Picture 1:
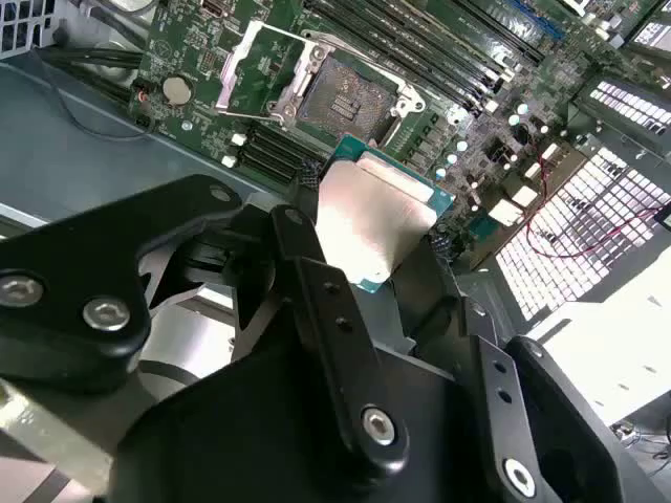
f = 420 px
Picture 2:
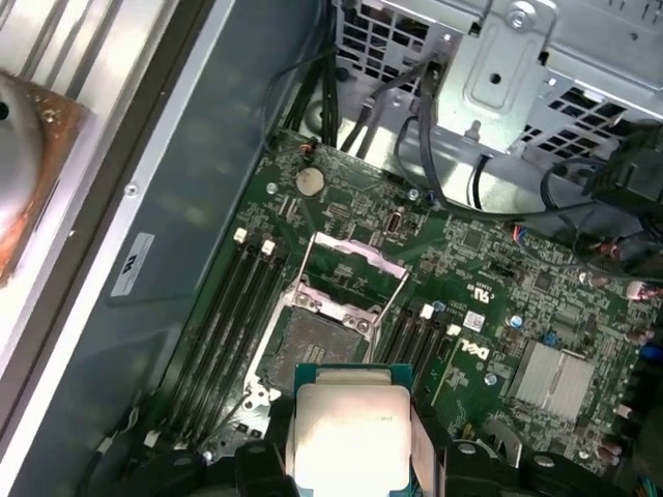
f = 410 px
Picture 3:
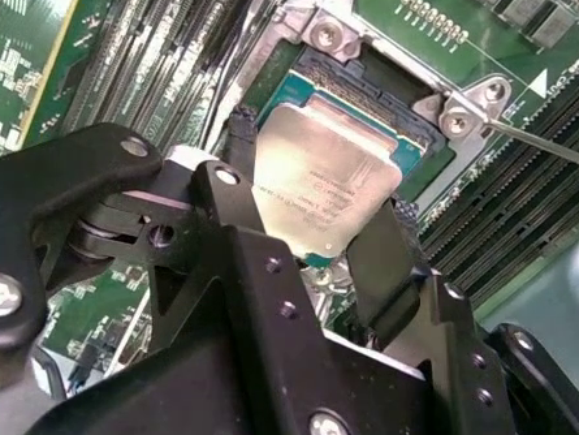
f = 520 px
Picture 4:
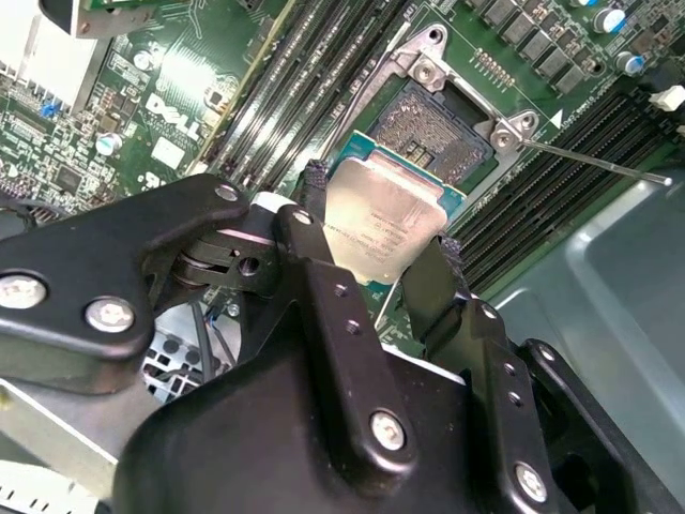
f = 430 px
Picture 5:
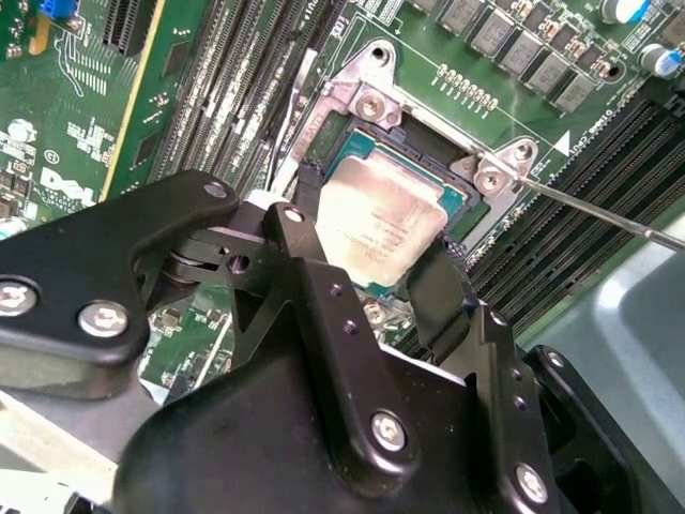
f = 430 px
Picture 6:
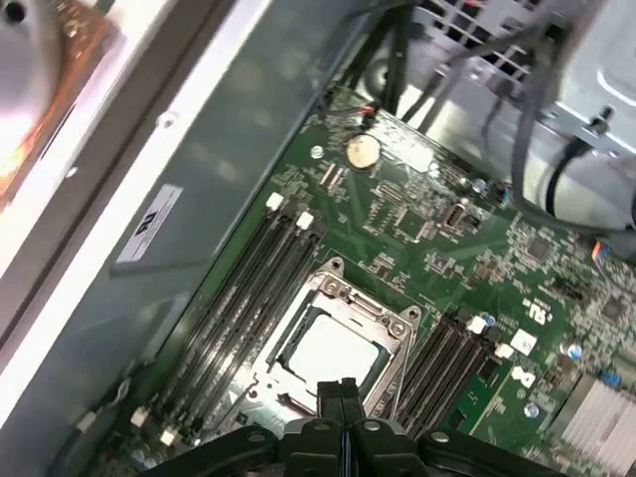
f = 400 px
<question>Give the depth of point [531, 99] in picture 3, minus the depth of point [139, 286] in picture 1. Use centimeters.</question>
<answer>8.5 centimeters</answer>
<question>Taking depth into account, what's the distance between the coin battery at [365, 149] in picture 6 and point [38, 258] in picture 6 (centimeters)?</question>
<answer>~18.2 centimeters</answer>
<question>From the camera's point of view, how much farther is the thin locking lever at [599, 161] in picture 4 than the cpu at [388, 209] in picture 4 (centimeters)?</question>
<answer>~3.7 centimeters</answer>
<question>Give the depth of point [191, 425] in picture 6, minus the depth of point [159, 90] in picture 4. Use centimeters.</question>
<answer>4.6 centimeters</answer>
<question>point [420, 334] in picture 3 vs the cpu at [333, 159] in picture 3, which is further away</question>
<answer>The cpu at [333, 159] in picture 3</answer>
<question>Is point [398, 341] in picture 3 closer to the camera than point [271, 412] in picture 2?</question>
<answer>Yes</answer>
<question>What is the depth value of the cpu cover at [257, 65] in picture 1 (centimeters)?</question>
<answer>~29.6 centimeters</answer>
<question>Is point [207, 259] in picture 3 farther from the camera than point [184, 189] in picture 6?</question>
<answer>No</answer>
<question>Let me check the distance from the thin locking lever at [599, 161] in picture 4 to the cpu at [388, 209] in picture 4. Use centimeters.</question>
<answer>~10.5 centimeters</answer>
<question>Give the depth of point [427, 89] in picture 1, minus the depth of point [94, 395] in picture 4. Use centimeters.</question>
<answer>24.1 centimeters</answer>
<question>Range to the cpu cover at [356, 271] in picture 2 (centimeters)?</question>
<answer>~29.1 centimeters</answer>
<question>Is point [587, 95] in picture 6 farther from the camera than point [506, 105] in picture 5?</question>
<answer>Yes</answer>
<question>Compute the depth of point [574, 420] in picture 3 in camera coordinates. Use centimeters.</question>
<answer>~9.6 centimeters</answer>
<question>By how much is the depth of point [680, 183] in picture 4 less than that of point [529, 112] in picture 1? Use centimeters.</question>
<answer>12.4 centimeters</answer>
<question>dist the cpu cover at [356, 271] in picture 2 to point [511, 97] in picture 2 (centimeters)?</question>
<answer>~14.4 centimeters</answer>
